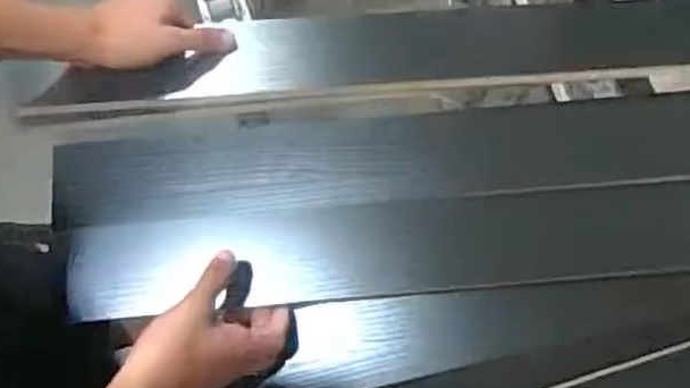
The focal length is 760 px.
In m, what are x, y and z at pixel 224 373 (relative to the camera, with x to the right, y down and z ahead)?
(-0.096, 0.144, 0.624)

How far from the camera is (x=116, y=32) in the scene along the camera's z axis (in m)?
0.664

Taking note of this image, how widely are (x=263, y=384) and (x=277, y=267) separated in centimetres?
10.7

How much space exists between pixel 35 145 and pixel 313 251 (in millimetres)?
1065

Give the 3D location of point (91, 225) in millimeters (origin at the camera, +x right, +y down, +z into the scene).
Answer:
(-231, 27, 707)

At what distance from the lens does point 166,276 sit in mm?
707

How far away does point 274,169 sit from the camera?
72.1 centimetres

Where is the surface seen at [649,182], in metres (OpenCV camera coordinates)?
(0.290, -0.012, 0.716)

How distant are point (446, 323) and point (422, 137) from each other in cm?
17.7

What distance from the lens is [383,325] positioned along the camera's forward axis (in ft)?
2.364

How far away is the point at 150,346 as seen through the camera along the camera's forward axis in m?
0.575

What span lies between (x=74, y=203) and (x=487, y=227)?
0.385 meters

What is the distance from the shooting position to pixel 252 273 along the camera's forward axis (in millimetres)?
709

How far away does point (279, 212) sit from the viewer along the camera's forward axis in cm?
71.8

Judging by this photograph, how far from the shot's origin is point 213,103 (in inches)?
27.63

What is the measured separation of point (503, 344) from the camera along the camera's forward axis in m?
0.727

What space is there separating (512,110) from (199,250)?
0.323 metres

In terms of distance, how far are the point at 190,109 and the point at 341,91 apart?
0.459 feet
